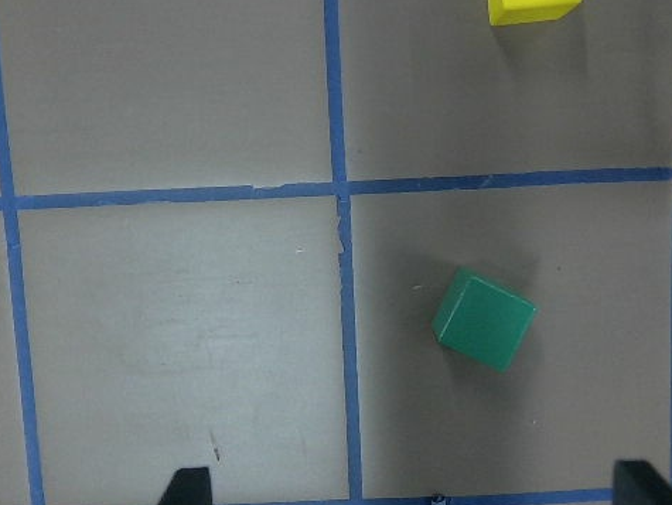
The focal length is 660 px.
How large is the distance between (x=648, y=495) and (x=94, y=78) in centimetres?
45.1

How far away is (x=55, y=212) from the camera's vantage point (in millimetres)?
490

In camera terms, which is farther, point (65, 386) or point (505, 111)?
point (65, 386)

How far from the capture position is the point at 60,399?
1.702ft

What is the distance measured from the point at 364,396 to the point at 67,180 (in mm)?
271

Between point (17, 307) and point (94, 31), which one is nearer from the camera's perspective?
point (94, 31)

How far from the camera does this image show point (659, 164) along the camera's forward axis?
1.494 feet

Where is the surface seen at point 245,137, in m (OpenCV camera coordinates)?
(-0.065, -0.082, 0.475)

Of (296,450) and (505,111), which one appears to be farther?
(296,450)

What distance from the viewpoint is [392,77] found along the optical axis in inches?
18.18

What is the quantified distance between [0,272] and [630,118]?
46.8cm

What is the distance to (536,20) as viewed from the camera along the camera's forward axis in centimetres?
44.3

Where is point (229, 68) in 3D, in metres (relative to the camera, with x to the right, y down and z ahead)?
(-0.074, -0.129, 0.466)

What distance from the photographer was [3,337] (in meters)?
0.51

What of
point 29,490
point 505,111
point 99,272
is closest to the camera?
point 505,111

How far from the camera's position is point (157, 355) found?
0.51 meters

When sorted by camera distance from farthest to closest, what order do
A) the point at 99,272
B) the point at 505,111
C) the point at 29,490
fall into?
the point at 29,490 > the point at 99,272 > the point at 505,111

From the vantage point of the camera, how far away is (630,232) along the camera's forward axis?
46.6cm

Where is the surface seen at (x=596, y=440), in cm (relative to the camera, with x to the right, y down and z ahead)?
(19.9, 14.4, 50.1)

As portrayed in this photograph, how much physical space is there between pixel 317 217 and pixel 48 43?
0.734ft

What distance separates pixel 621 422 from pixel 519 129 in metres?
0.24

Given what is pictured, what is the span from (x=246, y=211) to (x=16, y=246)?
0.17 metres

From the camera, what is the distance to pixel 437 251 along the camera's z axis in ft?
1.58
